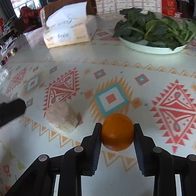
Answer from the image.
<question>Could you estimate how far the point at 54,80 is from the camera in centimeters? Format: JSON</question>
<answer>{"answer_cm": 22.6}</answer>
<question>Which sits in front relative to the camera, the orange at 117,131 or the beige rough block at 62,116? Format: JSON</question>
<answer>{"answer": "orange"}</answer>
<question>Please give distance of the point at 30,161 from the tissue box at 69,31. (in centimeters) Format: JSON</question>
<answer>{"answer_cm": 28.9}</answer>
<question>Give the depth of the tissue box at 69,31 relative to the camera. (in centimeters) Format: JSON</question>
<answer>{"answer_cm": 26.7}</answer>
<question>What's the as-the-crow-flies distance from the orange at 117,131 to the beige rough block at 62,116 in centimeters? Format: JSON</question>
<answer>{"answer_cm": 6.6}</answer>
